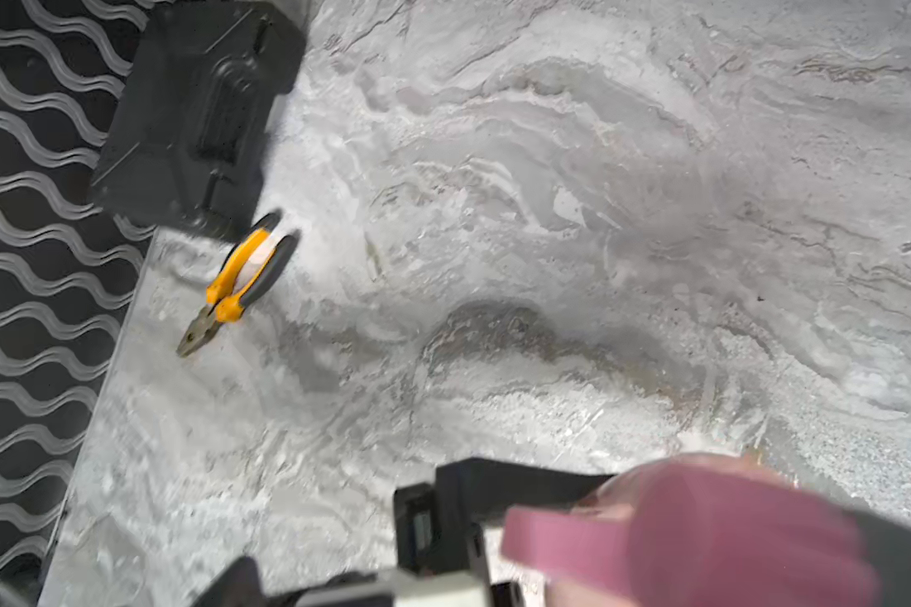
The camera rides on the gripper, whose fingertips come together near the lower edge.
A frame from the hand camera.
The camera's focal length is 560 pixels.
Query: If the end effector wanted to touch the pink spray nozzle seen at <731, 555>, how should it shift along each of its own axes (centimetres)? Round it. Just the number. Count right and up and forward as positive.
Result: [+3, +3, -1]
